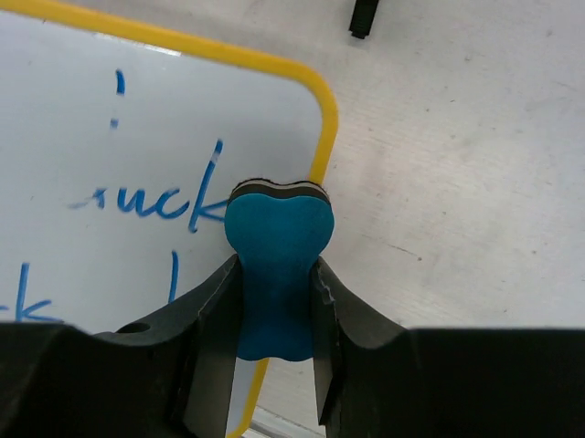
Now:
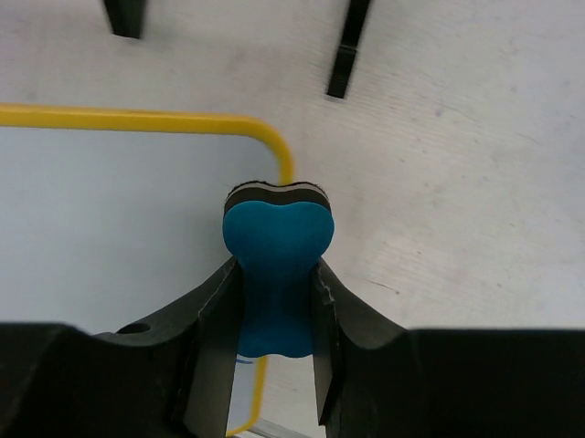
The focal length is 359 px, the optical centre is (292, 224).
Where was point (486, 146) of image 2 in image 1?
[519, 95]
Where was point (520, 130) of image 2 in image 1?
[556, 77]
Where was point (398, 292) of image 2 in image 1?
[420, 258]
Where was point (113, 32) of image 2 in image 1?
out of view
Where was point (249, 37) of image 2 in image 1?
out of view
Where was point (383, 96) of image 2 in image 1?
[408, 40]
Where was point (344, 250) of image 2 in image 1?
[361, 209]
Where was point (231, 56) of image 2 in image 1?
out of view
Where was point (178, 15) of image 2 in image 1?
out of view
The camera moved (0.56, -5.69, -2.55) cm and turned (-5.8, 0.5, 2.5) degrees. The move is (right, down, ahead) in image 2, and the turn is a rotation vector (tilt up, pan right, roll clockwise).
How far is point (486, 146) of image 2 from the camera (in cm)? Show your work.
Same point in image 1: (519, 95)
Lens distortion: small
With the camera's turn undone = (519, 95) rotated by (5.8, -0.5, -2.5) degrees = (518, 43)
Disparity in y = 43 − 146 = -103 px
Pixels from centre = 43 − 224 = -181 px
Depth = (focal length × move down − pixels from centre × move ahead) / disparity = (359 × (-5.69) − (-181) × (-2.55)) / (-103) = (-2042.71 − 461.55) / (-103) = -2504.26 / (-103) = 24.3 cm
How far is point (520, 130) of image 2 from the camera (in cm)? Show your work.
Same point in image 1: (556, 77)
Lens distortion: small
With the camera's turn undone = (556, 77) rotated by (5.8, -0.5, -2.5) degrees = (557, 22)
Disparity in y = 22 − 130 = -108 px
Pixels from centre = 22 − 224 = -202 px
Depth = (focal length × move down − pixels from centre × move ahead) / disparity = (359 × (-5.69) − (-202) × (-2.55)) / (-108) = (-2042.71 − 515.1) / (-108) = -2557.81 / (-108) = 23.7 cm
